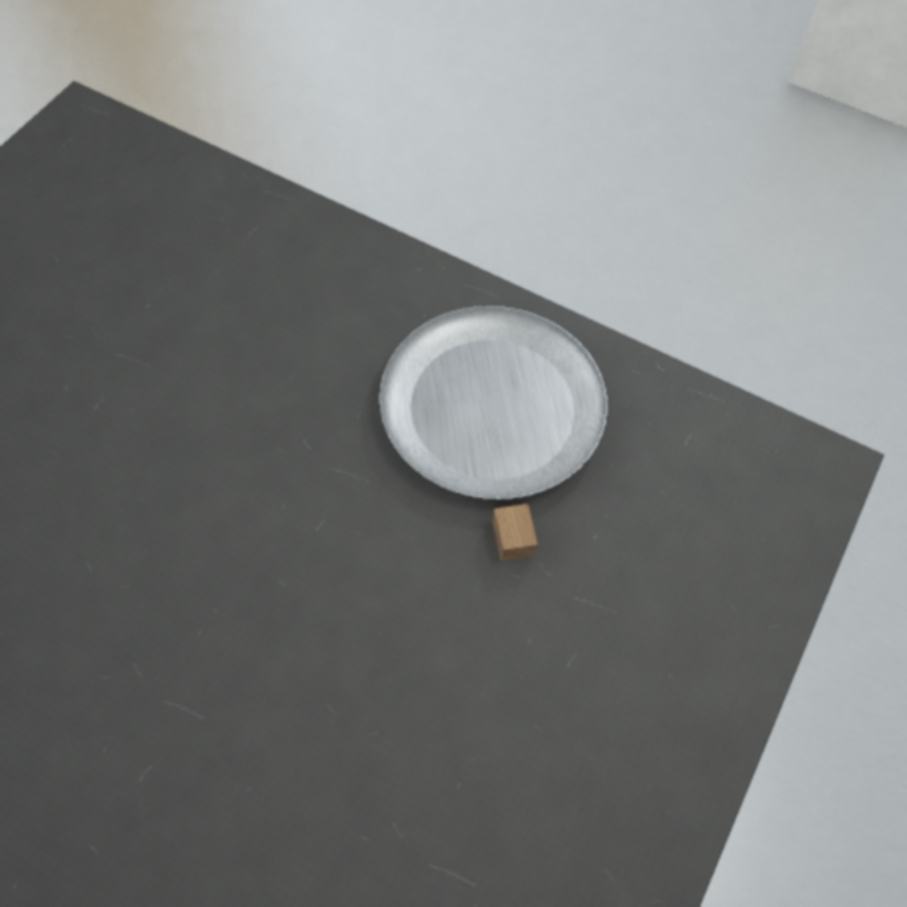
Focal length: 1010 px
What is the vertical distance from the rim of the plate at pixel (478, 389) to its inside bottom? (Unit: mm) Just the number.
21

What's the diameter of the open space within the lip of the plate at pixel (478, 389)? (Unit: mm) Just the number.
251

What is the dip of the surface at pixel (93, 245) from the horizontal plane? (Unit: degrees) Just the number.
0

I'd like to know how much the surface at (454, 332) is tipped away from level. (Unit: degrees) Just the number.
21

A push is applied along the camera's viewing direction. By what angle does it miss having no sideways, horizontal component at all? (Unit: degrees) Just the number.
29

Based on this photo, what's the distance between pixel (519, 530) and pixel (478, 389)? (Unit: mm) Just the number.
195

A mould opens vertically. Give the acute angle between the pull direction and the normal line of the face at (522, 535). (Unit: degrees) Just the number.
0

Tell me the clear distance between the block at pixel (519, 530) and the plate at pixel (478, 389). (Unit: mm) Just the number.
13

